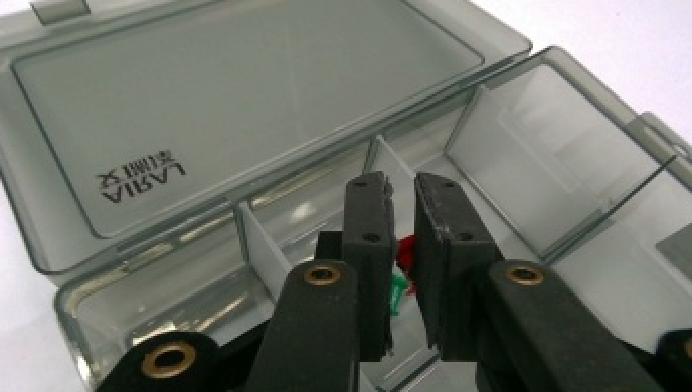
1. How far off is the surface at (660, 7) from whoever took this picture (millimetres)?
295 mm
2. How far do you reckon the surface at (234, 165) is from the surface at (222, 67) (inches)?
2.2 in
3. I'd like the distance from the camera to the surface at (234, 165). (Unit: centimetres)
16.5 cm
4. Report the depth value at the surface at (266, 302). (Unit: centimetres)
14.9 cm
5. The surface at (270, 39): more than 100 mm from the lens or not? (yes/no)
yes
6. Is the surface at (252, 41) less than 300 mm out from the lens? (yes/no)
yes
